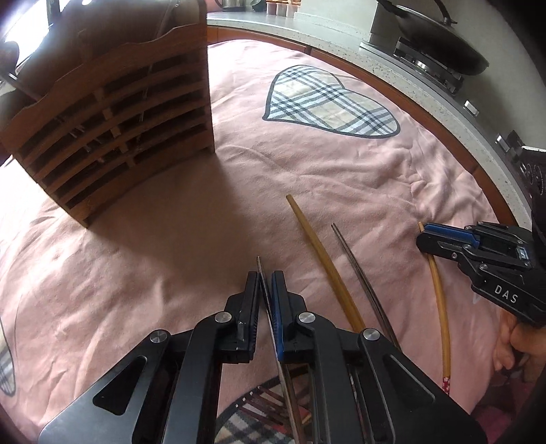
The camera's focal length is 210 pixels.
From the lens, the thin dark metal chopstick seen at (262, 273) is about 13 cm away.
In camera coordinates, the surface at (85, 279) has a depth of 11 cm.
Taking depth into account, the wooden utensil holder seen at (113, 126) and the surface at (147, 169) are 5 cm apart.
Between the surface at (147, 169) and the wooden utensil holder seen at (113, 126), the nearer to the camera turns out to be the wooden utensil holder seen at (113, 126).
